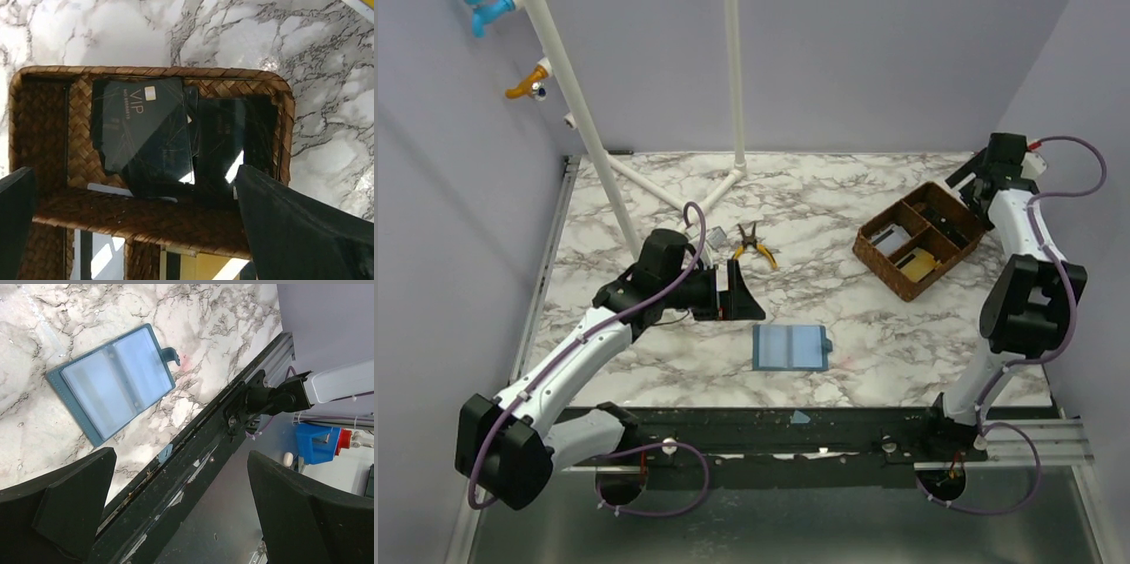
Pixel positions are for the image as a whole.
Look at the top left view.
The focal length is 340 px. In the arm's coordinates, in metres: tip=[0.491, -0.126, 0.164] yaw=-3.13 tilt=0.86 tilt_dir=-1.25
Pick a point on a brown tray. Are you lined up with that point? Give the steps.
Brown tray: pixel (155, 219)
Where the gripper would land if lowered straight down: (197, 143)
Gap right in the image ~ -0.024 m
Gap up in the image ~ -0.053 m
Image right, in the arm's axes = (cos(yaw), sin(yaw)) = (cos(-3.13), sin(-3.13)) = (-1.000, -0.012)
Image up, in the arm's axes = (-sin(yaw), cos(yaw)) = (0.012, -1.000)
Move = gap right * image right + gap up * image up = -0.024 * (-1.000, -0.012) + (-0.053) * (0.012, -1.000) = (0.023, 0.053) m
Target = tip + move = (0.491, -0.126) + (0.023, 0.053) = (0.514, -0.073) m
Distance to move = sqrt(0.023**2 + 0.053**2) = 0.058 m
Lined up (within 0.02 m)? 0.058 >= 0.02, so no
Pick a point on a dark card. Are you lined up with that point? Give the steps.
Dark card: pixel (142, 132)
Where the gripper would land if lowered straight down: (197, 143)
Gap right in the image ~ -0.047 m
Gap up in the image ~ 0.009 m
Image right, in the arm's axes = (cos(yaw), sin(yaw)) = (cos(-3.13), sin(-3.13)) = (-1.000, -0.012)
Image up, in the arm's axes = (-sin(yaw), cos(yaw)) = (0.012, -1.000)
Move = gap right * image right + gap up * image up = -0.047 * (-1.000, -0.012) + 0.009 * (0.012, -1.000) = (0.047, -0.008) m
Target = tip + move = (0.491, -0.126) + (0.047, -0.008) = (0.538, -0.134) m
Distance to move = sqrt(0.047**2 + (-0.008)**2) = 0.048 m
Lined up (within 0.02 m)? 0.048 >= 0.02, so no
